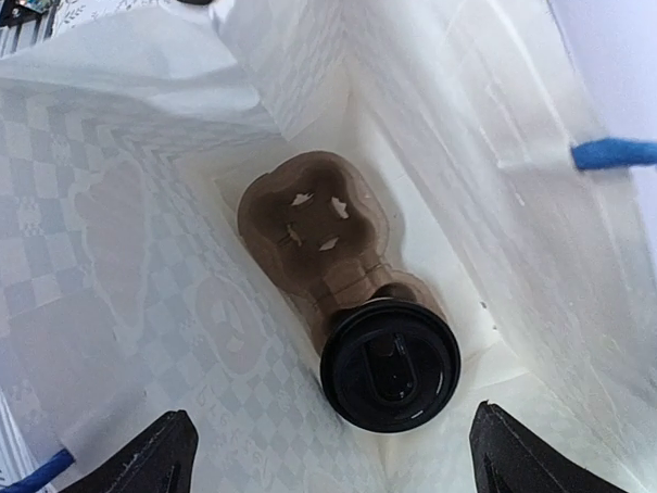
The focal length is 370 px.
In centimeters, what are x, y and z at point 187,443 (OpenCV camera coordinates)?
(-4.1, 5.8, 9.3)

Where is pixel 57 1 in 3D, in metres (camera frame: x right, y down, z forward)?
(-0.328, -0.295, 0.293)

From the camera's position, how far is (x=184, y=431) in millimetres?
91

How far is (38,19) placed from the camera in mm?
288

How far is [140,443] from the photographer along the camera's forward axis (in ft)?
0.233

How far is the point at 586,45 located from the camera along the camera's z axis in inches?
16.43

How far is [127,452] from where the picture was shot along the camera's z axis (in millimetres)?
67

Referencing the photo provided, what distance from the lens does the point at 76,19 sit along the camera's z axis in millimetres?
300

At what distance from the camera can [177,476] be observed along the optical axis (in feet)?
0.270

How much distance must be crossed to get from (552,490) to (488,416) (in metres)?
0.032

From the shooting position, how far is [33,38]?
0.287m

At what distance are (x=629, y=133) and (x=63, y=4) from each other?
0.757 metres

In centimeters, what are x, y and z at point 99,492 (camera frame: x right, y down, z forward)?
(-4.5, 4.8, 5.2)

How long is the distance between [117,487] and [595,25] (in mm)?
678

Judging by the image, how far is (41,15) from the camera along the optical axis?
289mm
